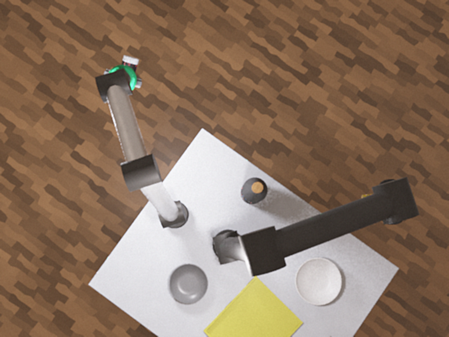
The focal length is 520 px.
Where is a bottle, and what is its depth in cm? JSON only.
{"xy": [254, 190], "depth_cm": 143.9}
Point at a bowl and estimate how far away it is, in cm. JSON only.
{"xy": [318, 281], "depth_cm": 170.7}
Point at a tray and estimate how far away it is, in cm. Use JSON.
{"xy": [254, 315], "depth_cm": 169.7}
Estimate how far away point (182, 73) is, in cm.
264.6
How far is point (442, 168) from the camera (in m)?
2.602
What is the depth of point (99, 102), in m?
2.630
